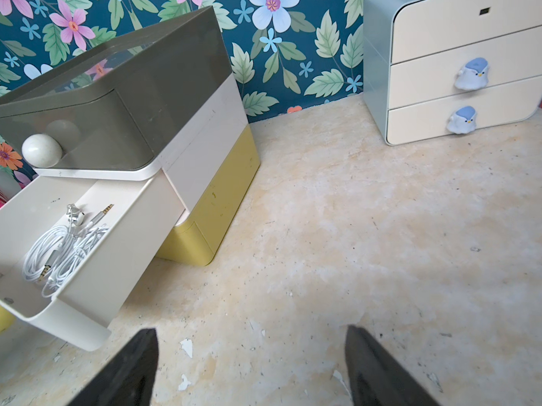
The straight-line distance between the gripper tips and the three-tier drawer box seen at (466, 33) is 369 mm.
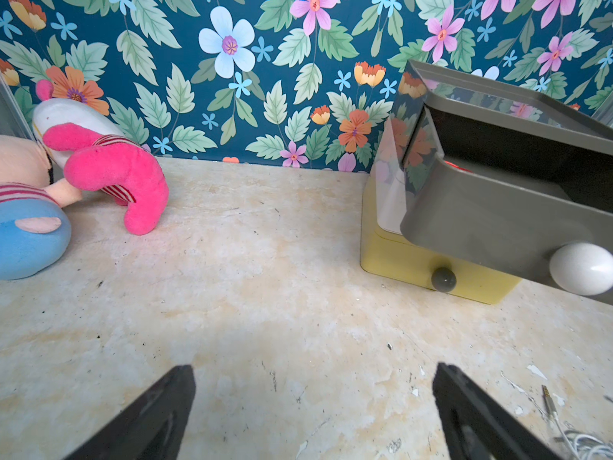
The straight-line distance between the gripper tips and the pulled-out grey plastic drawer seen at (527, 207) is 149 mm.
